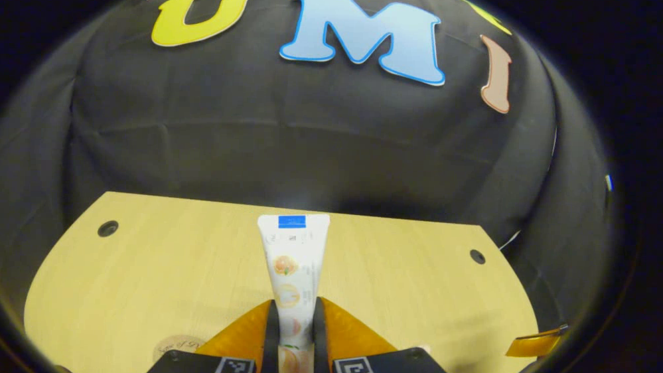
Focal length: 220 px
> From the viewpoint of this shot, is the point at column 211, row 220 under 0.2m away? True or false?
False.
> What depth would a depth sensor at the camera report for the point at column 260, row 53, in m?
0.389m.
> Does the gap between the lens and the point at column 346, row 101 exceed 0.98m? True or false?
False.
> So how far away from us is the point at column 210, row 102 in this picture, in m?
0.422m.
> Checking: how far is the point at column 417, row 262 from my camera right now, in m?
0.403m.
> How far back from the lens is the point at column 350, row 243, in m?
0.421m.
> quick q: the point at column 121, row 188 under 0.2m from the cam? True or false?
False.
